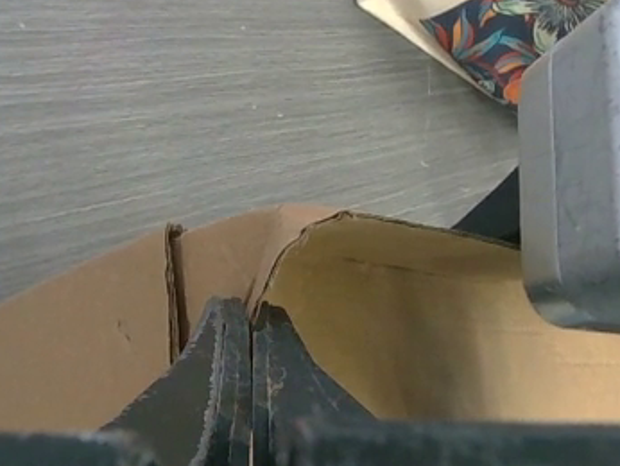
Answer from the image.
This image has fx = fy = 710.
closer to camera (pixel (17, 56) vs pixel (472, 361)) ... pixel (472, 361)
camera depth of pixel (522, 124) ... 11.1 centimetres
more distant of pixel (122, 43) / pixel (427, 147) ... pixel (427, 147)
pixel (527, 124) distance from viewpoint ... 10.9 centimetres
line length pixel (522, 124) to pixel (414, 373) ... 11.5 centimetres
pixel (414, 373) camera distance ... 21.0 centimetres
